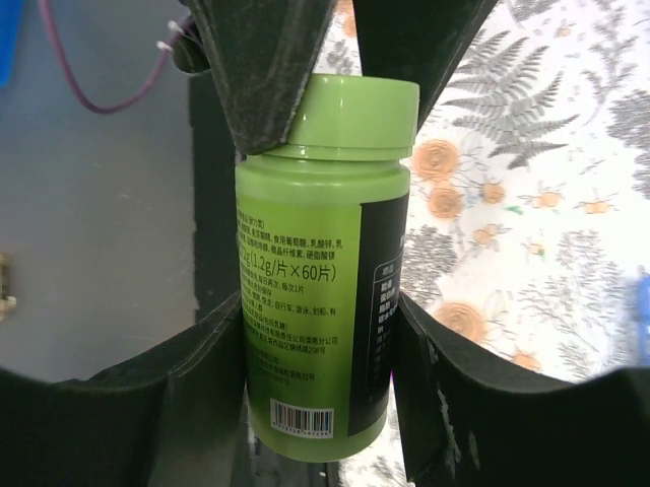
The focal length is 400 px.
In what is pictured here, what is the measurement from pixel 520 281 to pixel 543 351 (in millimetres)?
55

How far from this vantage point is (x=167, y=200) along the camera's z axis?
429 mm

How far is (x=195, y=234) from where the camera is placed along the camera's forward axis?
1.340 ft

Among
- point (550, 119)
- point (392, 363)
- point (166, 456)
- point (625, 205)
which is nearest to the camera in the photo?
point (166, 456)

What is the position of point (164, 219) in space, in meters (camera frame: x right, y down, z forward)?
(-0.172, -0.030, 0.425)

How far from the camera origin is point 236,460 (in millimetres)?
344

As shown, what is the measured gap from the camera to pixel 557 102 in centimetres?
33.5

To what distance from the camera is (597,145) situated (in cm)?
31.9

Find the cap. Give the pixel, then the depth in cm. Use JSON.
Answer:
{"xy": [350, 117], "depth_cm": 8.7}

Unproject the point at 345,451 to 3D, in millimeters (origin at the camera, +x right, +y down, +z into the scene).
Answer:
(6, 63, 122)

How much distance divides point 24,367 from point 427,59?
1.703 ft

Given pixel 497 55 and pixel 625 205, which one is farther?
pixel 497 55

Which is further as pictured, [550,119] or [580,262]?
[550,119]

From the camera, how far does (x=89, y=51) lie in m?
0.520

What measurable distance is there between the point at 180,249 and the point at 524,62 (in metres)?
0.371

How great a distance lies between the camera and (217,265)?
1.288 feet

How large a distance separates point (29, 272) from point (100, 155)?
16.0 cm

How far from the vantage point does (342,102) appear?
0.280ft

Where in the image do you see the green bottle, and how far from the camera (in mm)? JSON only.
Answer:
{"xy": [314, 304], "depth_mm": 102}
